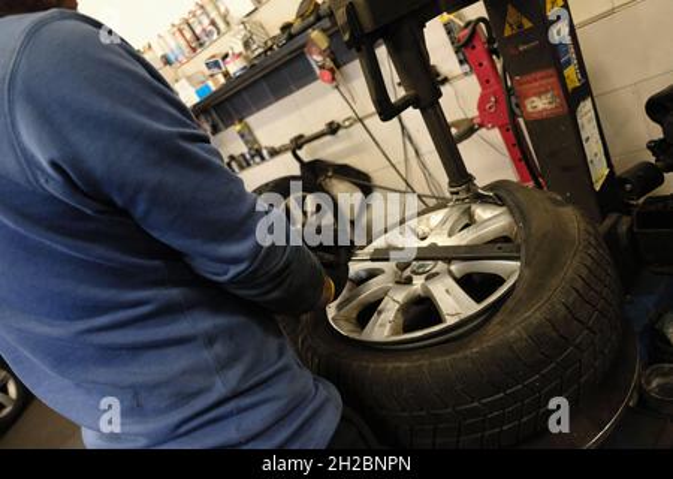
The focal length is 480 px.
Is the surface at (407, 5) or the car tire at (495, 352) the nearer one?
car tire at (495, 352)
Quick one: depth of the hanging tool at (495, 98)? (in millimetres)
1496
Work out how far the surface at (150, 285) is from the camera's viewpoint. (in millimetres)
682
Give me the depth of the alloy wheel rim at (428, 283). (in millimetres)
1070
If I'm looking through this camera, how far away is the surface at (100, 184)? (in millimetres)
613
